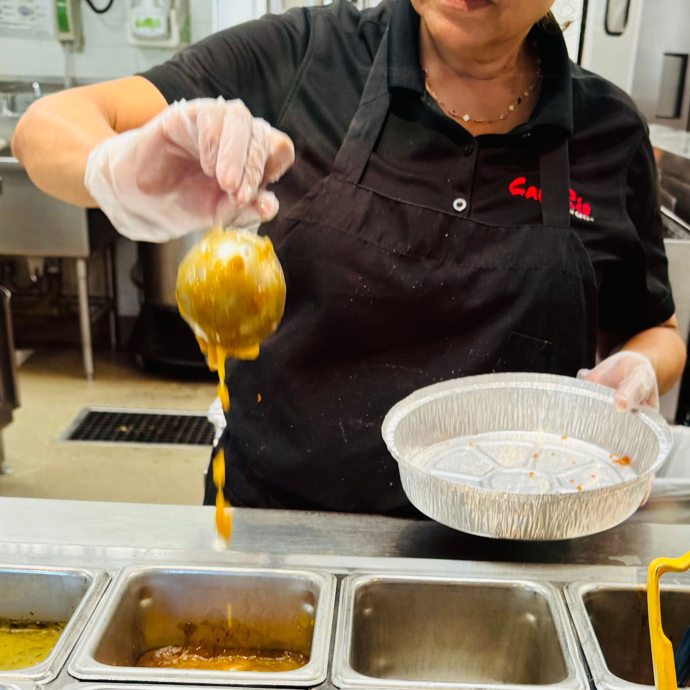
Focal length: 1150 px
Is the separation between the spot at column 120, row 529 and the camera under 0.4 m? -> Nope.
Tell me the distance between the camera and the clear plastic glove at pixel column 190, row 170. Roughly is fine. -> Around 0.88 m.
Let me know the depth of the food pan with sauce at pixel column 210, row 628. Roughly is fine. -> Around 0.84 m.
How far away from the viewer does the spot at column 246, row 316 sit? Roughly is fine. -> Around 0.81 m.
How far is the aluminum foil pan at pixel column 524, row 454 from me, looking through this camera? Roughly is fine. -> Around 0.94 m.
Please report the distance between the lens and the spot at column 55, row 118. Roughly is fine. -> Around 0.90 m.
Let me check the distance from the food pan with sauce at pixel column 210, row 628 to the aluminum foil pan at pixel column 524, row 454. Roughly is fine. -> Around 0.29 m.
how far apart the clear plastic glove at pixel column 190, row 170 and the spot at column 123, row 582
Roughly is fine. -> Around 0.31 m.
